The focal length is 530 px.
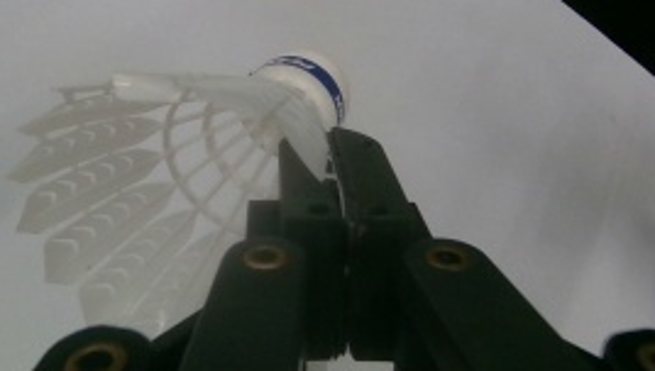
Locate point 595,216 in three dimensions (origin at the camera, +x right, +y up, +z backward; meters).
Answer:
(0.161, -0.018, -0.342)

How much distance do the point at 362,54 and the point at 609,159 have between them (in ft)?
0.608

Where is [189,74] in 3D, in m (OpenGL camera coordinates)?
(-0.070, 0.056, -0.259)

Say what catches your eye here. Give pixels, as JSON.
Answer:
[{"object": "shuttlecock", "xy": [160, 167]}]

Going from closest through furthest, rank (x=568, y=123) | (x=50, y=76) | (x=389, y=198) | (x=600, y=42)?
(x=389, y=198), (x=50, y=76), (x=568, y=123), (x=600, y=42)

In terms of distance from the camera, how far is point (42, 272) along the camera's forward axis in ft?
0.639

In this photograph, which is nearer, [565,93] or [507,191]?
[507,191]

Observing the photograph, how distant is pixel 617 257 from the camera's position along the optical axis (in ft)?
1.098

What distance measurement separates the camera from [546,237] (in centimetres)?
31.6

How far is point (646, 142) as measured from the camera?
0.397 metres

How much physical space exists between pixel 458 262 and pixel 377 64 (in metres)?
0.257

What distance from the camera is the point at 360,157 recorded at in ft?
0.361

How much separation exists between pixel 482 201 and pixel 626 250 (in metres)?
0.104

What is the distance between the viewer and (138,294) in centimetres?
20.6

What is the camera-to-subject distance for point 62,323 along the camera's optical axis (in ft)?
0.628

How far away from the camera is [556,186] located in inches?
13.33

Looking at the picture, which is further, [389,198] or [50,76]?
[50,76]

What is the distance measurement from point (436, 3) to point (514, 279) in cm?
19.2
